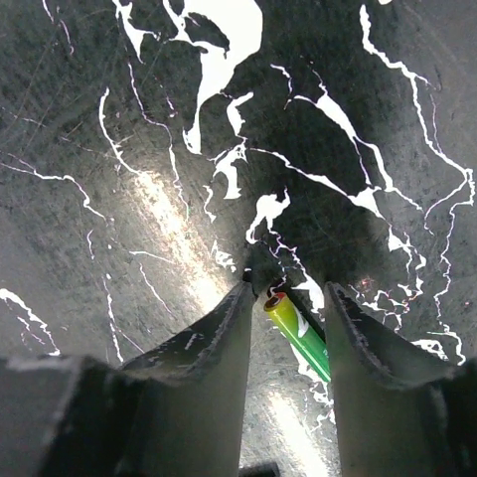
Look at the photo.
Prompt: Lateral shift needed to align the end effector with the green battery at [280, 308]?
Response: left 0.3 cm

